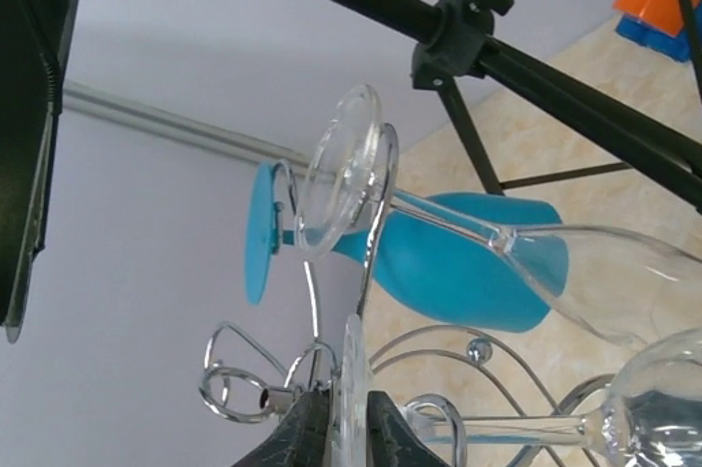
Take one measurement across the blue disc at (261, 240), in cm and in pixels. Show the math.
Actual size ≈ 7.1 cm
Edges: (255, 304), (269, 162)
Size in pixels = √((269 - 255)² + (304 - 162)²) = 143 px
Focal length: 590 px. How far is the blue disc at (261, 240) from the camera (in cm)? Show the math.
Distance from the camera = focal length × actual size / size in pixels = 590 × 7.1 / 143 = 29.3 cm
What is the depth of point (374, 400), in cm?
13.5
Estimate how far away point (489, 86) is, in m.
0.720
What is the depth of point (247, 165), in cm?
93.4
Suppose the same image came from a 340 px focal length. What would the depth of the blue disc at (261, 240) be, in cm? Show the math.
Distance from the camera = focal length × actual size / size in pixels = 340 × 7.1 / 143 = 16.9 cm
